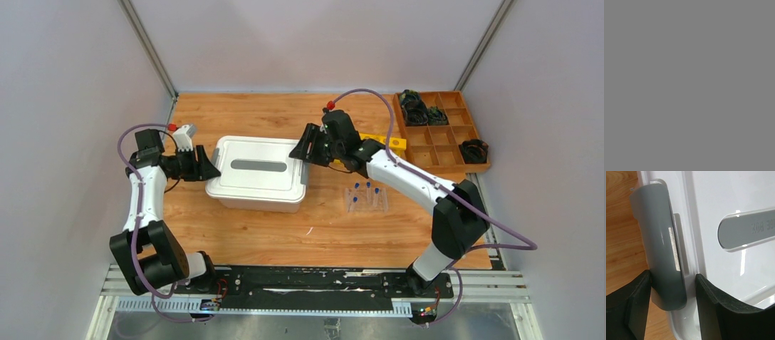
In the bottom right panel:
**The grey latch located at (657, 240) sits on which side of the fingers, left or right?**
left

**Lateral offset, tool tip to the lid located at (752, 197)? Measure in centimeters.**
8.1 right

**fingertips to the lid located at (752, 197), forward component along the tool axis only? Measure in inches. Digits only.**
2.7

